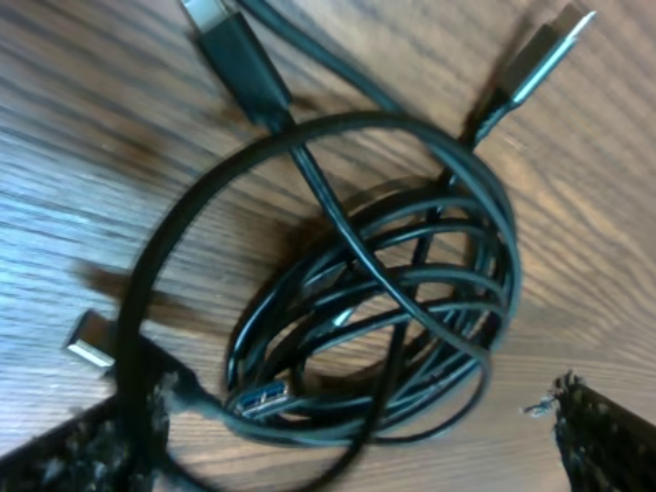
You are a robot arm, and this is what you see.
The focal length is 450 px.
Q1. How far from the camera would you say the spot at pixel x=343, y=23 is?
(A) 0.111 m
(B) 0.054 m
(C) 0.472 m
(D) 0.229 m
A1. A

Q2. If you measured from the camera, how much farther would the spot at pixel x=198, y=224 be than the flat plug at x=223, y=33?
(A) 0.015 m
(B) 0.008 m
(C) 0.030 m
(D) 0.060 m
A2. C

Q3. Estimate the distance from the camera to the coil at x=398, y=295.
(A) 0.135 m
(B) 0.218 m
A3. A

